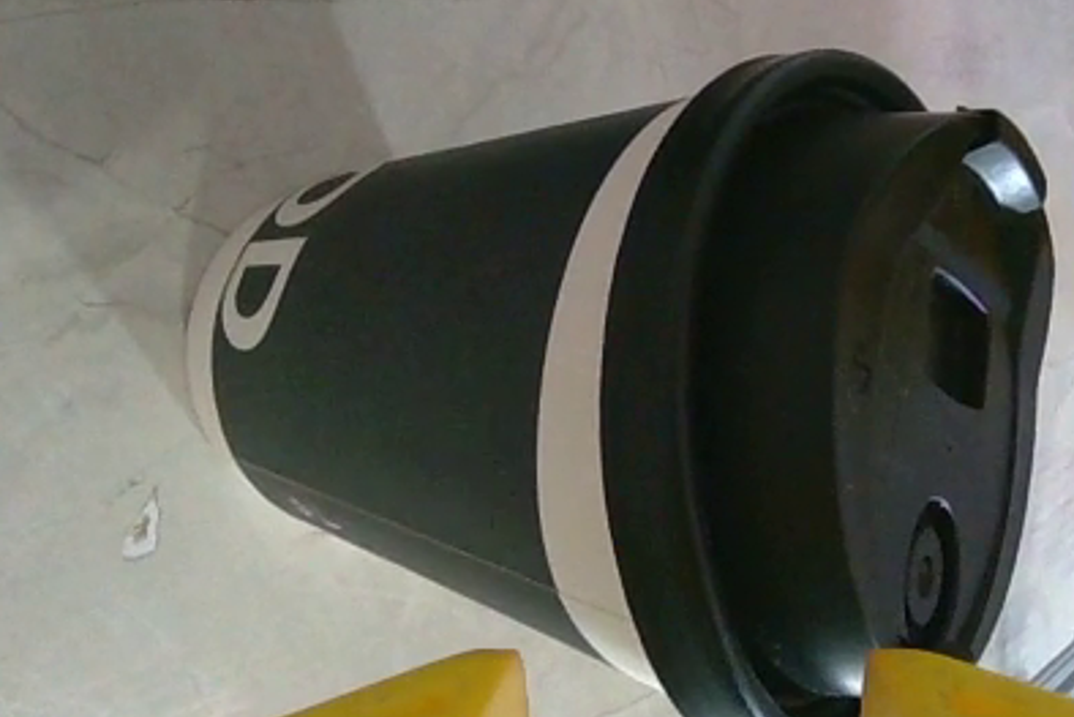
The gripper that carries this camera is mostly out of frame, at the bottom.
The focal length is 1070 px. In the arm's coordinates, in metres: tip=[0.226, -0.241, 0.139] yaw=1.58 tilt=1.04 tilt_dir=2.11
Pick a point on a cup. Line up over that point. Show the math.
Cup: at (647, 410)
Spot straight below the gripper: (29, 540)
Offset right in the picture ≈ 0.007 m
Offset up in the picture ≈ 0.025 m
Picture right, in the arm's axes = (cos(yaw), sin(yaw)) = (cos(1.58), sin(1.58)) = (-0.009, 1.000)
Picture up, in the arm's axes = (-sin(yaw), cos(yaw)) = (-1.000, -0.009)
Move = offset right * picture right + offset up * picture up = 0.007 * (-0.009, 1.000) + 0.025 * (-1.000, -0.009) = (-0.025, 0.007) m
New position = tip + move = (0.226, -0.241) + (-0.025, 0.007) = (0.201, -0.234) m
Length of the move = sqrt((-0.025)^2 + 0.007^2) = 0.026 m
Lined up already (within 0.02 m)? 0.026 >= 0.02, so no
